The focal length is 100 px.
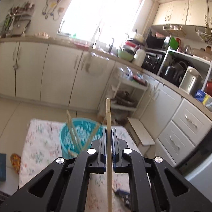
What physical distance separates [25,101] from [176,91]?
164.9 cm

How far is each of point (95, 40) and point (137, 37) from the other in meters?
0.63

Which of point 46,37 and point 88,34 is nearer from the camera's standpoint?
point 46,37

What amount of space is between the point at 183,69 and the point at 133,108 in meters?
0.84

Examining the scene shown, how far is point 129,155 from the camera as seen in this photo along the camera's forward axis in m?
0.07

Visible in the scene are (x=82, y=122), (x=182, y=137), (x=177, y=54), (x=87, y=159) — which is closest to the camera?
(x=87, y=159)

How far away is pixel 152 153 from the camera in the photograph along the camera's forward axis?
87.1 cm

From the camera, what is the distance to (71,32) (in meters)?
1.16

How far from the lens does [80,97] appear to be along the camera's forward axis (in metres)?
1.15

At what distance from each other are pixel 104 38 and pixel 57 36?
0.75 meters

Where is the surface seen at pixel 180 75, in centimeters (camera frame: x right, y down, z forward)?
(90.5, -37.4, 94.4)

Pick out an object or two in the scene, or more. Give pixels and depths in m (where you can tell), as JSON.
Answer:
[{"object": "floral tablecloth", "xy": [39, 146], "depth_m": 0.289}, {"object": "teal basket", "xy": [69, 135]}, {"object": "cluttered counter", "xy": [164, 78]}]

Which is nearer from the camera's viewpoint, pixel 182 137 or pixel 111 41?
pixel 182 137

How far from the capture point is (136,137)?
0.88 meters

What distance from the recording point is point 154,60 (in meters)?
1.19

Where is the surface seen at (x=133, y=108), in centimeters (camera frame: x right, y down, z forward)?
(32.7, 2.4, 116.8)

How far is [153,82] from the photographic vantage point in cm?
102.0

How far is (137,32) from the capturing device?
1.35 metres
